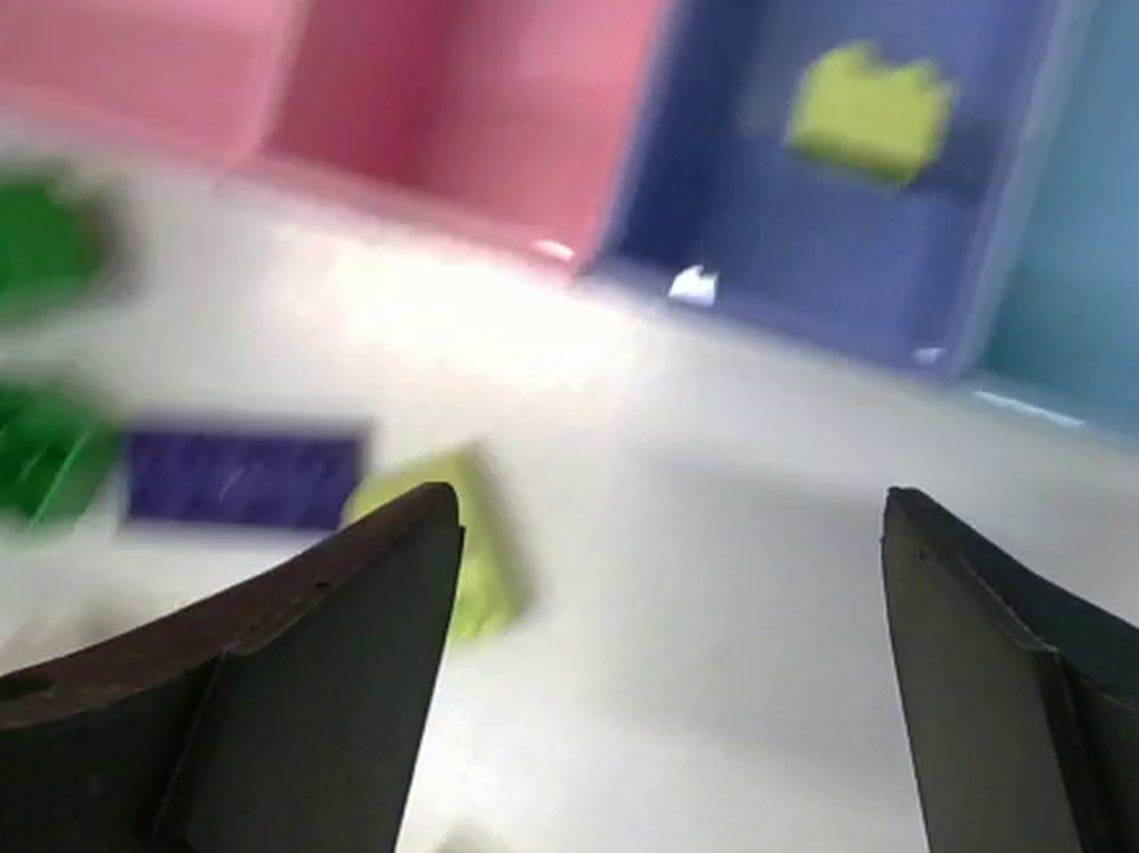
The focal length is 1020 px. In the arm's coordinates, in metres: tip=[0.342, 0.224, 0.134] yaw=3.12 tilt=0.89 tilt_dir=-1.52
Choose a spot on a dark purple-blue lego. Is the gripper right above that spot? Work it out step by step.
Dark purple-blue lego: pixel (194, 472)
Going straight down, the gripper lands at: (726, 459)
Gap right in the picture ≈ -0.142 m
Gap up in the picture ≈ -0.005 m
Picture right, in the arm's axes = (cos(yaw), sin(yaw)) = (cos(3.12), sin(3.12)) = (-1.000, 0.022)
Picture up, in the arm's axes = (-sin(yaw), cos(yaw)) = (-0.022, -1.000)
Move = gap right × picture right + gap up × picture up = -0.142 × (-1.000, 0.022) + (-0.005) × (-0.022, -1.000) = (0.142, 0.002) m
Target = tip + move = (0.342, 0.224) + (0.142, 0.002) = (0.484, 0.226) m
Distance to move = √(0.142² + 0.002²) = 0.142 m
Lined up (within 0.02 m)? 0.142 ≥ 0.02, so no
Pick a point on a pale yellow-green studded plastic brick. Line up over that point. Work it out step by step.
Pale yellow-green studded plastic brick: pixel (869, 117)
Going straight down, the gripper lands at: (726, 459)
Gap right in the picture ≈ 0.035 m
Gap up in the picture ≈ 0.081 m
Picture right, in the arm's axes = (cos(yaw), sin(yaw)) = (cos(3.12), sin(3.12)) = (-1.000, 0.022)
Picture up, in the arm's axes = (-sin(yaw), cos(yaw)) = (-0.022, -1.000)
Move = gap right × picture right + gap up × picture up = 0.035 × (-1.000, 0.022) + 0.081 × (-0.022, -1.000) = (-0.037, -0.080) m
Target = tip + move = (0.342, 0.224) + (-0.037, -0.080) = (0.305, 0.144) m
Distance to move = √((-0.037)² + (-0.080)²) = 0.088 m
Lined up already (within 0.02 m)? 0.088 ≥ 0.02, so no
